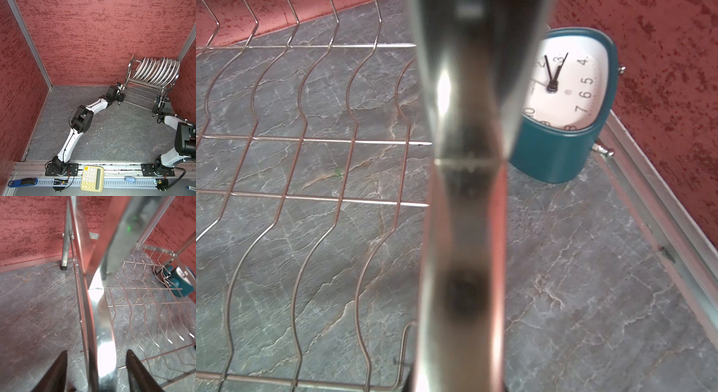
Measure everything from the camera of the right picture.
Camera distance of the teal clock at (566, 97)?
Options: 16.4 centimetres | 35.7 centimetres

16.4 centimetres

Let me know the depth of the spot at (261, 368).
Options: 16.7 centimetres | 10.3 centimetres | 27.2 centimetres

16.7 centimetres

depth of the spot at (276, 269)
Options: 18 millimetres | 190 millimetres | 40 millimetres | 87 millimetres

190 millimetres

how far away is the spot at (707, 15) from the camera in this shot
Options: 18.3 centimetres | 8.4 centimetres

18.3 centimetres

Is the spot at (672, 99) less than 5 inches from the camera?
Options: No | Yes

No

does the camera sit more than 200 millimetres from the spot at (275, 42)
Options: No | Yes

Yes

